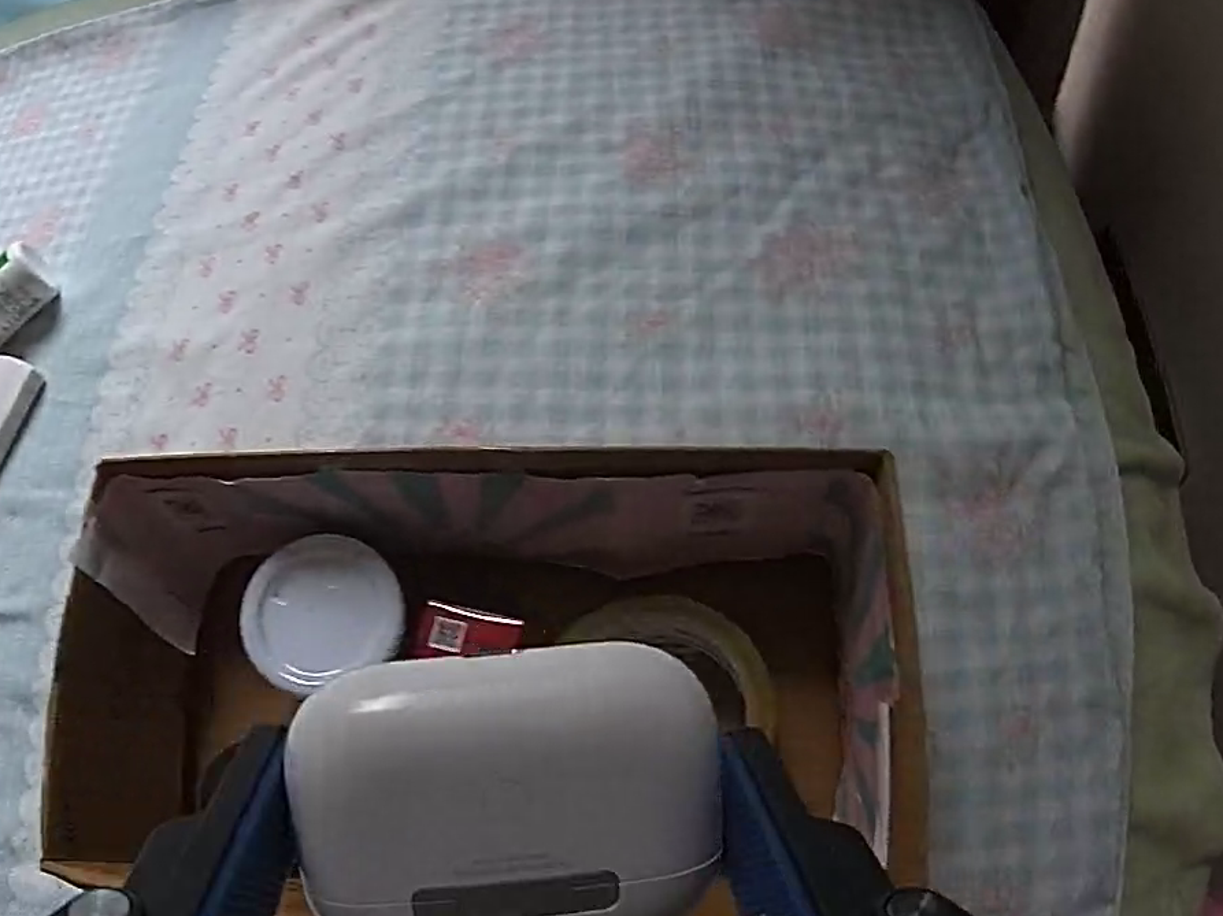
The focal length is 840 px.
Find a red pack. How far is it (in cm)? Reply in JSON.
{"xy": [464, 630], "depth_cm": 33.8}
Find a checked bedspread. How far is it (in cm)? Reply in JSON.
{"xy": [636, 212], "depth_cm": 43.6}
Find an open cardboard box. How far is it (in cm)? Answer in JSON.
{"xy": [904, 678], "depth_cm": 24.4}
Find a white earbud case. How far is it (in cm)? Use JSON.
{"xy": [508, 801], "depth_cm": 9.6}
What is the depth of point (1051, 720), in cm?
30.8
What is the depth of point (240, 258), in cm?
48.0
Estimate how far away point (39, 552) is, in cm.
43.9
